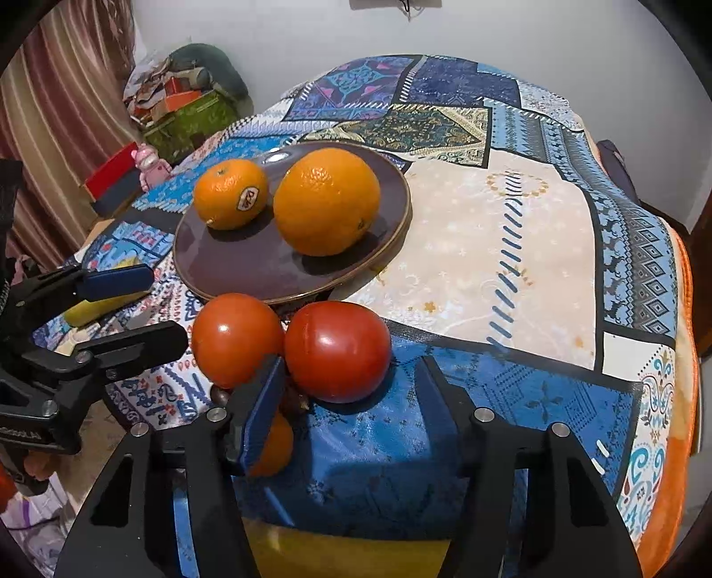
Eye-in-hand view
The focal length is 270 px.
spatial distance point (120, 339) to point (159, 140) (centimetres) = 170
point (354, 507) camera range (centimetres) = 10
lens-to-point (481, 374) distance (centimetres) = 12
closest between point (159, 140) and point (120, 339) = point (120, 339)
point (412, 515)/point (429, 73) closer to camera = point (412, 515)
